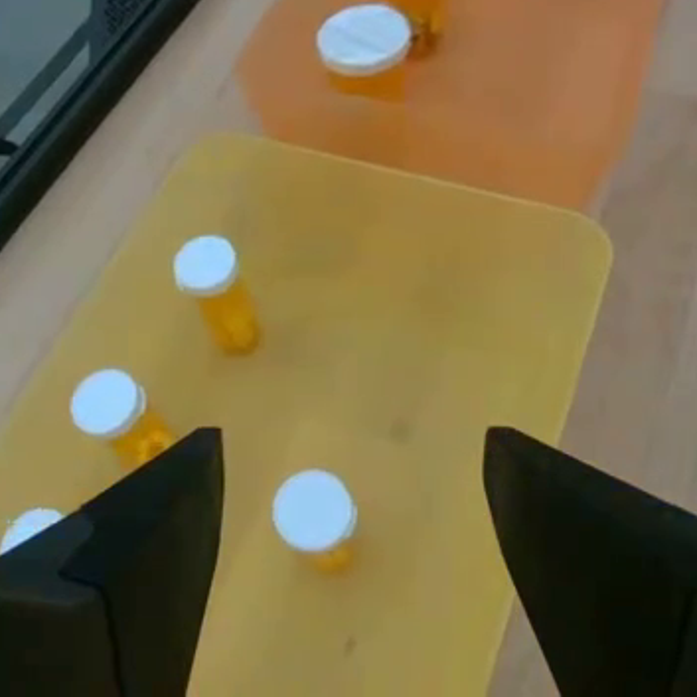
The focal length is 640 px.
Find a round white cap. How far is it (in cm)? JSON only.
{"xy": [366, 34], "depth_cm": 30.8}
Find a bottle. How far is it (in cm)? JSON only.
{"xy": [208, 281], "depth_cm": 25.6}
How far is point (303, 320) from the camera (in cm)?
31.4
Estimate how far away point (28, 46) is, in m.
1.866
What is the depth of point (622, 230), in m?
0.315
